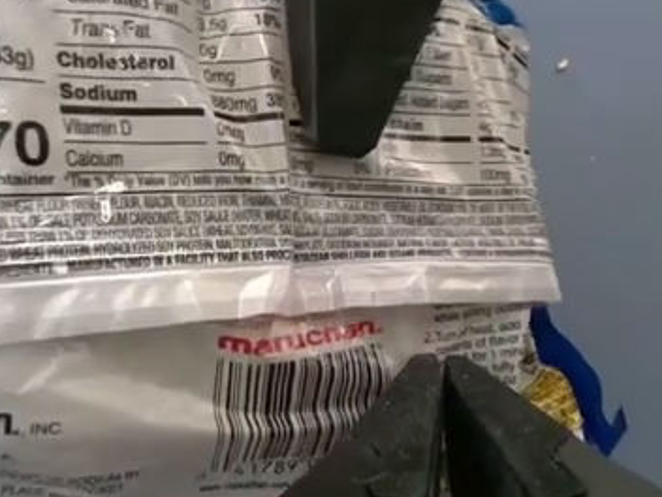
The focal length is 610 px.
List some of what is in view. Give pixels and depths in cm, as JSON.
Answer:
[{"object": "barcode", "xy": [286, 439], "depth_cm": 9.8}]

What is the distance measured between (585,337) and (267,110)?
85mm

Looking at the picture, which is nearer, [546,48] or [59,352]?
[59,352]

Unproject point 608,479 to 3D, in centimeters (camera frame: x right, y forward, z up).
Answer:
(2.9, 6.0, -2.4)

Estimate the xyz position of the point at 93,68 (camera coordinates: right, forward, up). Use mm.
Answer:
(-36, 97, 27)

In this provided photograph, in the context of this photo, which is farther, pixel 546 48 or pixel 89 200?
pixel 546 48

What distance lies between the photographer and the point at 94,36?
98mm

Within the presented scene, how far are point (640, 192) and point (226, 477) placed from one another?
0.127 m

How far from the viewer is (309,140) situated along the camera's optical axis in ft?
0.332

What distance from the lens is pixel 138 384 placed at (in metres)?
0.094

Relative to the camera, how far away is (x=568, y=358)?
127 millimetres

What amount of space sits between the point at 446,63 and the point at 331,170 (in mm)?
29

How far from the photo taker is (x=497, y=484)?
6.8 centimetres

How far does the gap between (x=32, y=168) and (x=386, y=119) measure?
5.4cm

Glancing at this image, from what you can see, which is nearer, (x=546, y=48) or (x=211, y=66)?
(x=211, y=66)

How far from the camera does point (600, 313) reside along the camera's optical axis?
13.5 cm

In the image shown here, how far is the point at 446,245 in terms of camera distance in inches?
4.01

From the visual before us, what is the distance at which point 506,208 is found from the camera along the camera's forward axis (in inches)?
4.18
